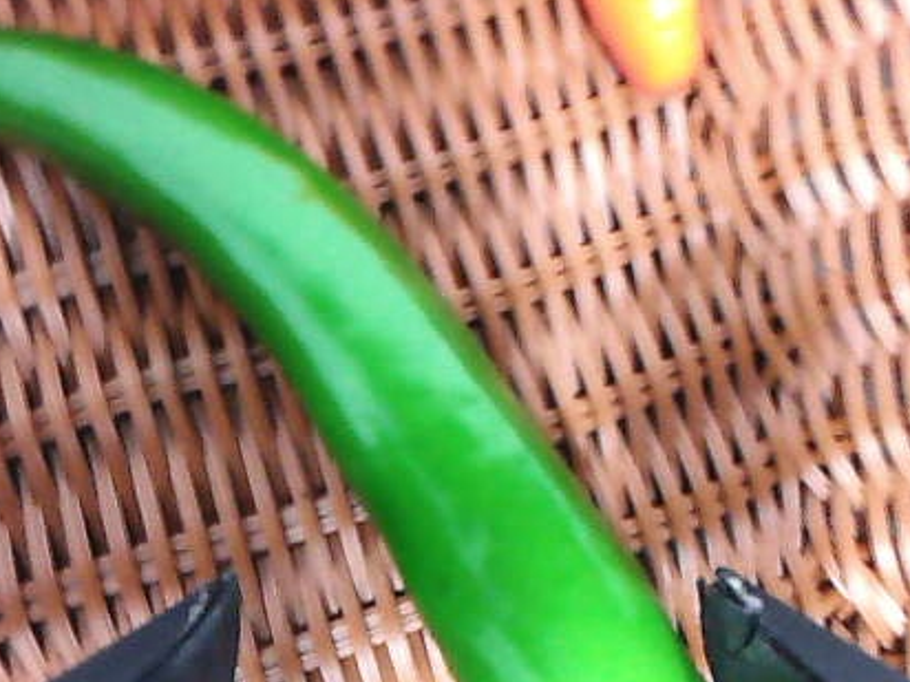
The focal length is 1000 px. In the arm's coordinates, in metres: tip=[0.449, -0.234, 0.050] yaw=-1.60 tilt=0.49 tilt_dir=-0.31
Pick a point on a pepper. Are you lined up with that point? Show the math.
Pepper: pixel (396, 427)
Where the gripper would land: (475, 605)
Error right in the image ≈ -0.011 m
Error up in the image ≈ 0.023 m
Image right, in the arm's axes = (cos(yaw), sin(yaw)) = (cos(-1.60), sin(-1.60)) = (-0.029, -1.000)
Image up, in the arm's axes = (-sin(yaw), cos(yaw)) = (1.000, -0.029)
Move = error right × image right + error up × image up = -0.011 × (-0.029, -1.000) + 0.023 × (1.000, -0.029) = (0.023, 0.010) m
Goal = tip + move = (0.449, -0.234) + (0.023, 0.010) = (0.472, -0.224) m
Length of the move = √(0.023² + 0.010²) = 0.025 m
Lined up (within 0.02 m)? 0.025 ≥ 0.02, so no
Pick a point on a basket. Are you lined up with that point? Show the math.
Basket: pixel (902, 312)
Where the gripper would land: (475, 605)
Error right in the image ≈ 0.063 m
Error up in the image ≈ 0.041 m
Image right, in the arm's axes = (cos(yaw), sin(yaw)) = (cos(-1.60), sin(-1.60)) = (-0.029, -1.000)
Image up, in the arm's axes = (-sin(yaw), cos(yaw)) = (1.000, -0.029)
Move = error right × image right + error up × image up = 0.063 × (-0.029, -1.000) + 0.041 × (1.000, -0.029) = (0.039, -0.064) m
Goal = tip + move = (0.449, -0.234) + (0.039, -0.064) = (0.488, -0.298) m
Length of the move = √(0.039² + (-0.064)²) = 0.075 m
Lined up (within 0.02 m)? 0.075 ≥ 0.02, so no
